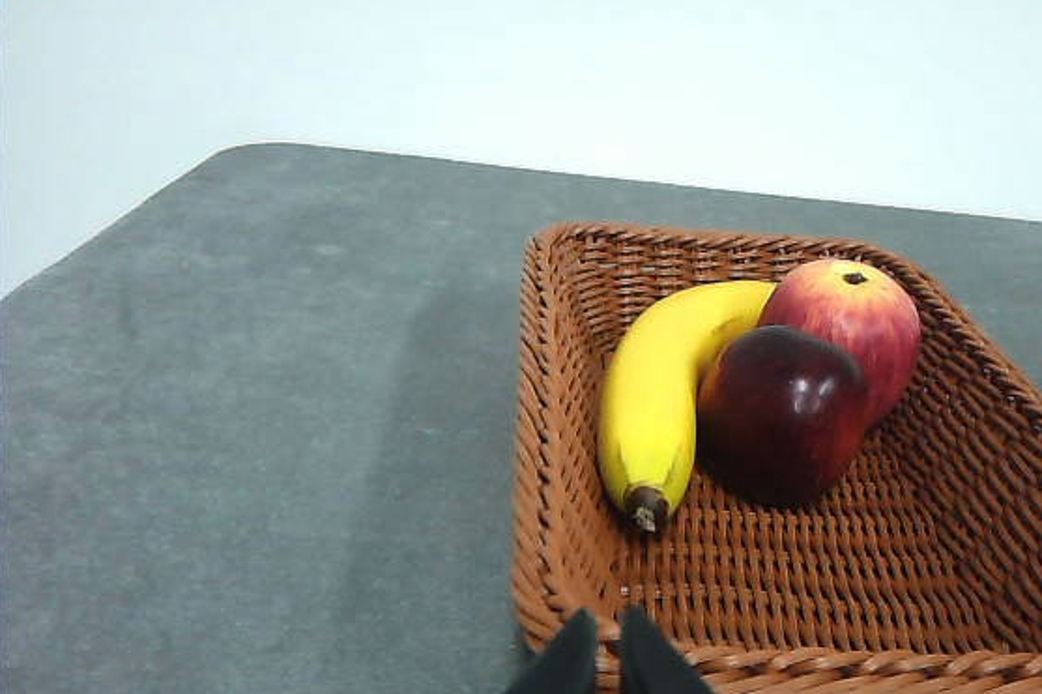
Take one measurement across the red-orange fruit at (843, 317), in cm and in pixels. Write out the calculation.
Physical span ~ 6.6 cm
Opposite edges: (795, 270), (909, 380)
Span in the image = sqrt((909 - 795)**2 + (380 - 270)**2) = 158 px
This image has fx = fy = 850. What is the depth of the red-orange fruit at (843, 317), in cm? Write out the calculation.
Distance from the camera = focal length * physical span / span in the image = 850 * 6.6 / 158 = 35.5 cm
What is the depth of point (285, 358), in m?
0.409
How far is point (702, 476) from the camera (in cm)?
33.9
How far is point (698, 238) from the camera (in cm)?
42.7
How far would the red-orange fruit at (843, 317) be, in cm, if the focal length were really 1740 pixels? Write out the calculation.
Distance from the camera = focal length * physical span / span in the image = 1740 * 6.6 / 158 = 72.7 cm
